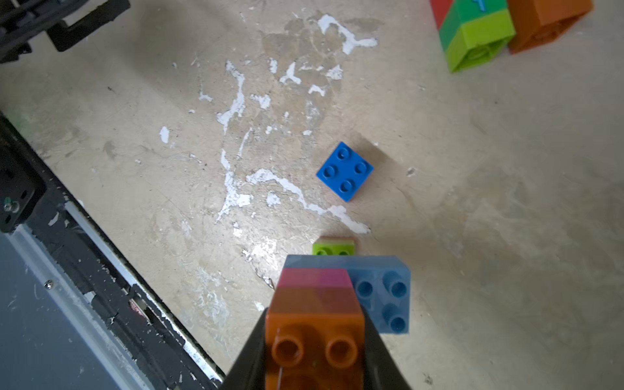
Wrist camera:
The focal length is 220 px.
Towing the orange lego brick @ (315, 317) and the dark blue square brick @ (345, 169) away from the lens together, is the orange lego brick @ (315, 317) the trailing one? yes
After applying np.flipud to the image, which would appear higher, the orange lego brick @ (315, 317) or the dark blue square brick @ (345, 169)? the orange lego brick
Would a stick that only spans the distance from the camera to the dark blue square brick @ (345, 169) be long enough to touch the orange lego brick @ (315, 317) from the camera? yes
